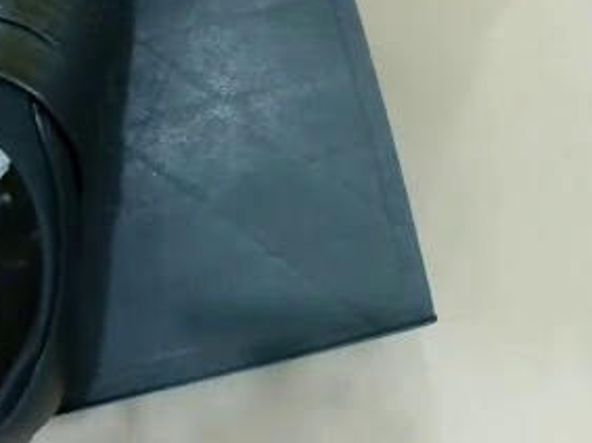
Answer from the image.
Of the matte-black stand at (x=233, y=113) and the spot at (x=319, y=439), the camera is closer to the matte-black stand at (x=233, y=113).
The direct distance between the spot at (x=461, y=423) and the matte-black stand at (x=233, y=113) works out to 18.6 cm.
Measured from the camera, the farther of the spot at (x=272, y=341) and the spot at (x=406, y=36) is the spot at (x=406, y=36).
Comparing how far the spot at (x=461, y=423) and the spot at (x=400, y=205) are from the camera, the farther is the spot at (x=461, y=423).
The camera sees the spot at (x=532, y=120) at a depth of 39.9 cm.
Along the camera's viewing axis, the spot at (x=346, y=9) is 30.7 cm out.
